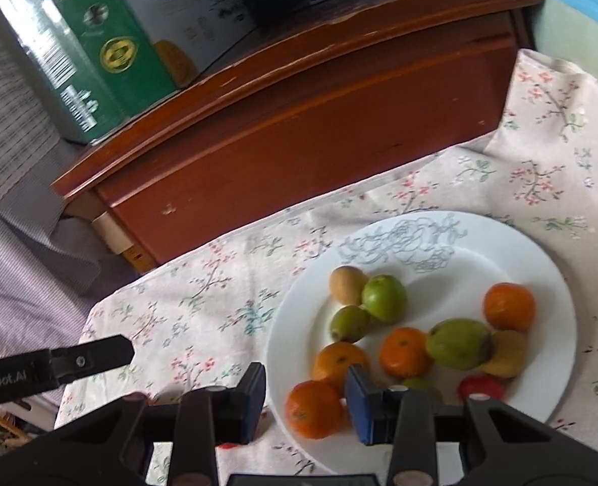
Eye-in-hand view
Out of point <560, 204> and point <135, 364>, which one is the farther away?
The more distant is point <135, 364>.
depth of point <344, 200>
0.360 metres from the camera.
Determine the distance from point <344, 200> to point <560, 204>.
About 0.199 metres.
Tell me which of point <75, 357> and point <153, 334> is more distant from the lens.
I think point <153, 334>.
If you measured from the camera, would point <192, 461> or point <368, 40> be closer?
Should be point <192, 461>.
Let me check the distance from point <368, 40> to point <75, 357>.
roughly 0.285 metres
Distance from point <135, 364> to point <153, 334>?
Straight line: 0.036 metres.
